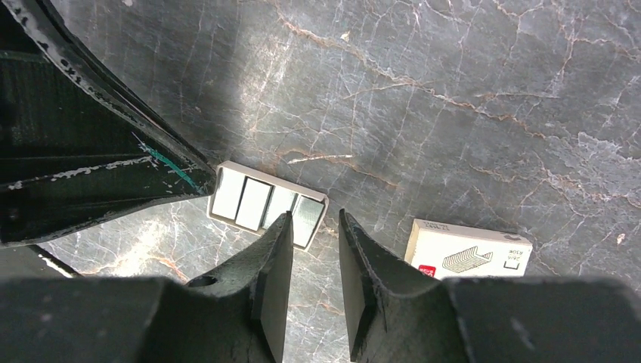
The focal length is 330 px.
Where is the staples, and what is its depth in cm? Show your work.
Location: (249, 203)
Edge pixels: (241, 201), (265, 208)
Size in the image = sqrt((265 - 241)**2 + (208 - 201)**2) = 25 px
True size ~ 1.4 cm
Depth = focal length * true size / size in the image = 330 * 1.4 / 25 = 18.5 cm
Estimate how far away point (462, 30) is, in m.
0.143
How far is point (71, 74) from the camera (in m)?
0.094
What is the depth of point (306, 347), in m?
0.204
